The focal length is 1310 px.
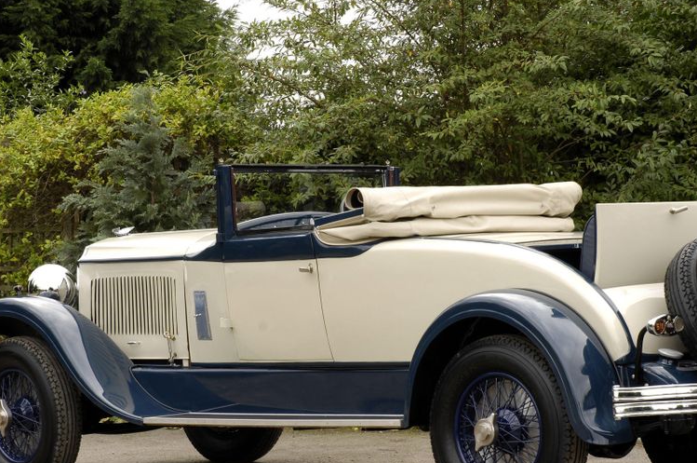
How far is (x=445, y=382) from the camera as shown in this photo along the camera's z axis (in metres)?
6.05

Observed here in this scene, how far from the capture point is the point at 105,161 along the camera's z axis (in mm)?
10906

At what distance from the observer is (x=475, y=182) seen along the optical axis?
34.8ft

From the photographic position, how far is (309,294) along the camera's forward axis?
6.78m

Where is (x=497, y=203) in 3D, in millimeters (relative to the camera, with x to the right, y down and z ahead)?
(783, -147, 6879)

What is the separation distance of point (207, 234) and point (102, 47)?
12798mm

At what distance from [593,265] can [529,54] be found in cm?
458

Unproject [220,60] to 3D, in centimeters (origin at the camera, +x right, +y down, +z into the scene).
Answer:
(-109, -145, 1123)

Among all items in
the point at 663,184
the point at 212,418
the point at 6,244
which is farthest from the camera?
the point at 6,244

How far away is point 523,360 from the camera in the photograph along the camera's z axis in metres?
5.72

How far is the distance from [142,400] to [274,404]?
2.86 feet

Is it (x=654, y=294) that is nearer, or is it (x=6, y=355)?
(x=654, y=294)

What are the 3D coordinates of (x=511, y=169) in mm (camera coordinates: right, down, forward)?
(1313, -503, 10549)

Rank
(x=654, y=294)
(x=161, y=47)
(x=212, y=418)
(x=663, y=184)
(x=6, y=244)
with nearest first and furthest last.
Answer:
(x=654, y=294) → (x=212, y=418) → (x=663, y=184) → (x=6, y=244) → (x=161, y=47)

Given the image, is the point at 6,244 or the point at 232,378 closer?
the point at 232,378

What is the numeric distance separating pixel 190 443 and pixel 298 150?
2511mm

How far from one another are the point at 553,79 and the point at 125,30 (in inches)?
437

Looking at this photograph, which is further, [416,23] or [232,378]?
[416,23]

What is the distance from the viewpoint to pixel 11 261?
1231 centimetres

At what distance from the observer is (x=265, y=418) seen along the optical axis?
6.75m

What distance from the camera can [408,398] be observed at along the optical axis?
20.4ft

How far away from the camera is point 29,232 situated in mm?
12125

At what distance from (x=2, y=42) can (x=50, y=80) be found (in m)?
5.17
